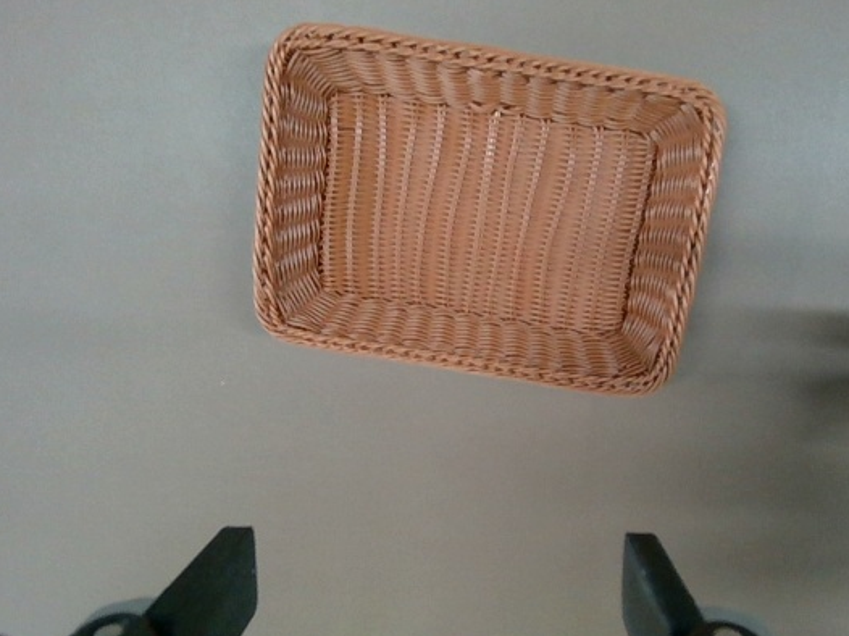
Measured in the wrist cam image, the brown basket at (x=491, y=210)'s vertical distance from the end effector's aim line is 0.13 m up.
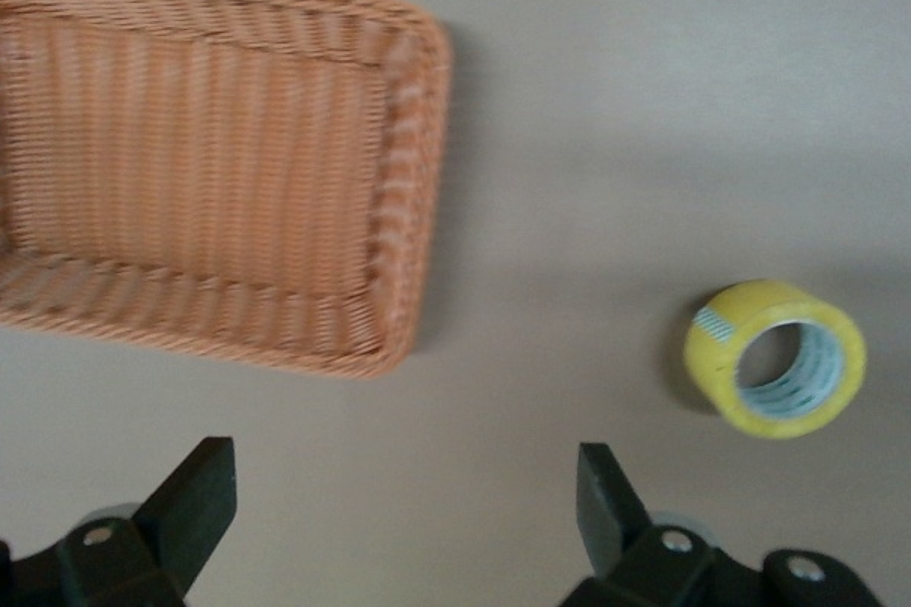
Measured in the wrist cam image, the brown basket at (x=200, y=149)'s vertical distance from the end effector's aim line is 0.11 m up.
